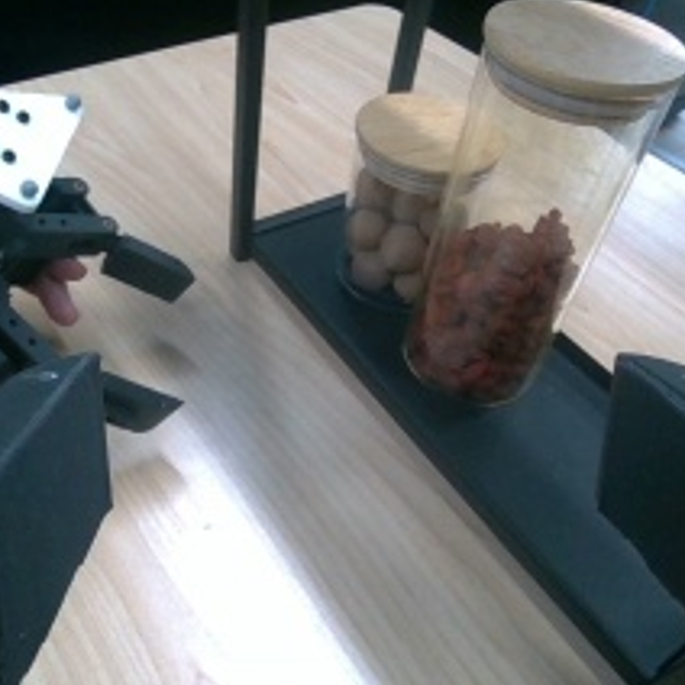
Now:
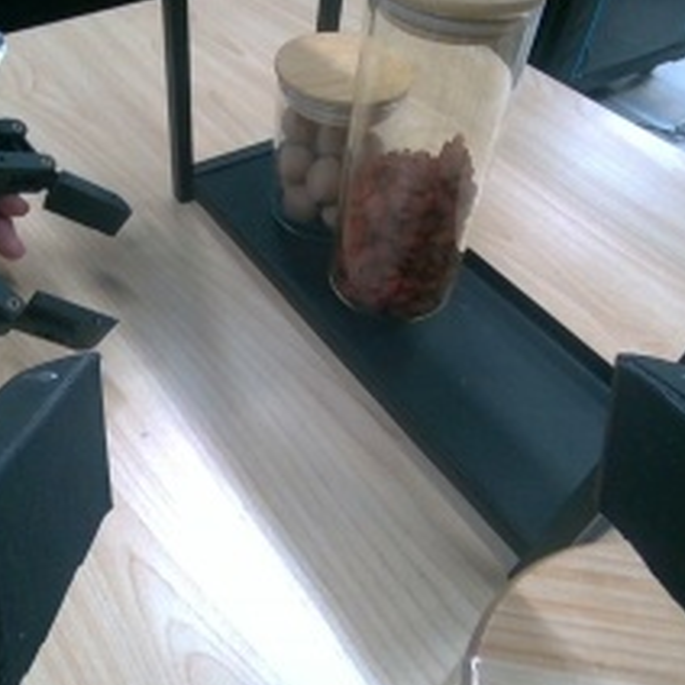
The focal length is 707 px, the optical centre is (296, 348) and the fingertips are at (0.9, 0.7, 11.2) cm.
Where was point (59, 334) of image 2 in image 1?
[121, 418]
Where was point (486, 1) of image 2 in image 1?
[616, 81]
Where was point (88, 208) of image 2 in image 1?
[149, 273]
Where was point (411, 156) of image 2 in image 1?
[505, 232]
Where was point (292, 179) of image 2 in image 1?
[364, 245]
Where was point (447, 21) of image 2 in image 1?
[571, 99]
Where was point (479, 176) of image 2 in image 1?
[583, 258]
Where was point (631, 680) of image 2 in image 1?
out of view
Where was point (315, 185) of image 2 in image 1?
[389, 253]
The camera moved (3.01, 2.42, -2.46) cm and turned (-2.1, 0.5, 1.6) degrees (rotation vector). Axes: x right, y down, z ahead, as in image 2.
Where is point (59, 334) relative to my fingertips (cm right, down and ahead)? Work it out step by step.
Same point in image 1: (121, 418)
Lens distortion: small
Without the rotation = (121, 418) rotated by (2.1, -0.5, -1.6) degrees = (117, 397)
Shift in y = 397 - 334 = 63 px
Pixels from centre = 397 - 348 = 49 px
Depth = (focal length * move down - pixels from centre * move ahead) / shift = (707 * 2.42 - 49 * (-2.46)) / 63 = (1710.94 - (-120.54)) / 63 = 1831.48 / 63 = 29.1 cm
Right of the camera = (x - centre x) * depth / focal length = (59 - 296) * 29.1 / 707 = -9.8 cm
Down from the camera = (y - centre y) * depth / focal length = (334 - 348) * 29.1 / 707 = -0.6 cm
Offset = (right, down, depth) - fingertips = (-9.8, -0.6, 29.1) - (0.9, 0.7, 11.2) = (-10.7, -1.3, 17.9) cm
Would closing now pinch that exact spot? no
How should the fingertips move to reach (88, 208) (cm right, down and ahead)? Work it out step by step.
Same point in image 1: (149, 273)
Lens distortion: small
Without the rotation = (149, 273) rotated by (2.1, -0.5, -1.6) degrees = (139, 251)
Shift in x = 139 - 88 = 51 px
Pixels from centre = 139 - 296 = -157 px
Depth = (focal length * move right - pixels from centre * move ahead) / shift = (707 * 3.01 - (-157) * (-2.46)) / 51 = (2128.07 - 386.22) / 51 = 1741.85 / 51 = 34.2 cm
Right of the camera = (x - centre x) * depth / focal length = (88 - 296) * 34.2 / 707 = -10.1 cm
Down from the camera = (y - centre y) * depth / focal length = (208 - 348) * 34.2 / 707 = -6.8 cm
Offset = (right, down, depth) - fingertips = (-10.1, -6.8, 34.2) - (0.9, 0.7, 11.2) = (-11.0, -7.5, 23.0) cm
Would closing now pinch that exact spot? no
